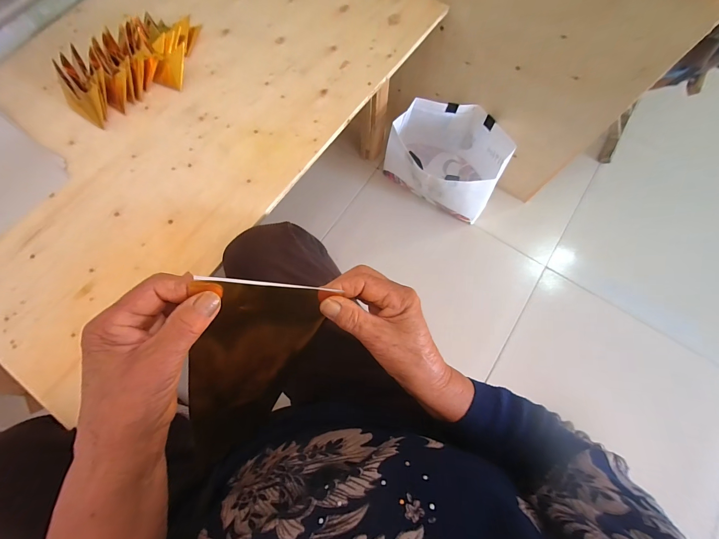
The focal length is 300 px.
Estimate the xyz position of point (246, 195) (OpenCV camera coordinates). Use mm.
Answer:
(-189, -125, 511)

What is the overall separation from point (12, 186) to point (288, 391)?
58.2cm

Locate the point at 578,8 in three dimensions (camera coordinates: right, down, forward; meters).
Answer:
(0.399, -0.476, 0.557)

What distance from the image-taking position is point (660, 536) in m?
0.190

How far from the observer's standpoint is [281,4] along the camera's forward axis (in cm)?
65.7

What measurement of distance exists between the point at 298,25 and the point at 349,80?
183 millimetres

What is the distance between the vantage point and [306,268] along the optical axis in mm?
416

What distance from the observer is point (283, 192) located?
1.709 feet

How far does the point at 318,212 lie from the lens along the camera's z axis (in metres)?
0.959

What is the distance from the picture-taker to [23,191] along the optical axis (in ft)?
1.680

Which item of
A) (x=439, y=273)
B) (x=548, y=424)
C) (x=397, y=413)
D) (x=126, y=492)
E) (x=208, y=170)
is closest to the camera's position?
(x=126, y=492)

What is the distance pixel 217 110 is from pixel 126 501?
58.9cm

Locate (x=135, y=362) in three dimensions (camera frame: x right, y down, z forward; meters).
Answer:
(-0.135, 0.056, 0.183)

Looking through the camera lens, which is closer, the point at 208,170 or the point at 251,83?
the point at 208,170

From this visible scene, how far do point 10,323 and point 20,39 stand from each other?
58.9 cm

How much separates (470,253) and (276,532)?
35.01 inches

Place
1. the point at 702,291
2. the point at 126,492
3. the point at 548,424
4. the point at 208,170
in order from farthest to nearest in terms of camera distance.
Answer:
the point at 702,291 > the point at 208,170 > the point at 548,424 > the point at 126,492

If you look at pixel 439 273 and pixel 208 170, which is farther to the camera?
pixel 439 273

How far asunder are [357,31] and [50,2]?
0.628 m

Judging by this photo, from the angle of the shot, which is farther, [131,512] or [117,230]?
[117,230]

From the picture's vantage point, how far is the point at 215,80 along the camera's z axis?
58.7cm

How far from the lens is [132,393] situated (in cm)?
18.0

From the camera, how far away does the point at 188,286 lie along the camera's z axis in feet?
0.688
